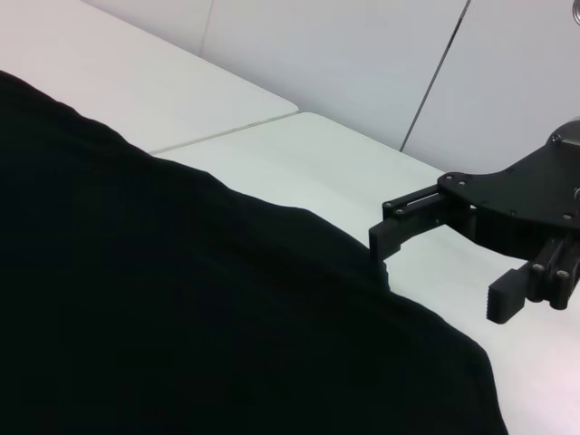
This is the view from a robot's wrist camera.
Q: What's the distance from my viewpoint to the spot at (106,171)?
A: 464 mm.
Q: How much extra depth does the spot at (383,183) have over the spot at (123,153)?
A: 188 mm.
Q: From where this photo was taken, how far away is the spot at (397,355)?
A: 374 mm.
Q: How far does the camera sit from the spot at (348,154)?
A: 739 mm.
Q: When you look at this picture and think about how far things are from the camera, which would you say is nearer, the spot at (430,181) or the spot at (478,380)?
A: The spot at (478,380).
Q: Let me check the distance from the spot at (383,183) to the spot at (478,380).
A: 340 mm.
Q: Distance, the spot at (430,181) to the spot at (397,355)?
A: 422 mm.
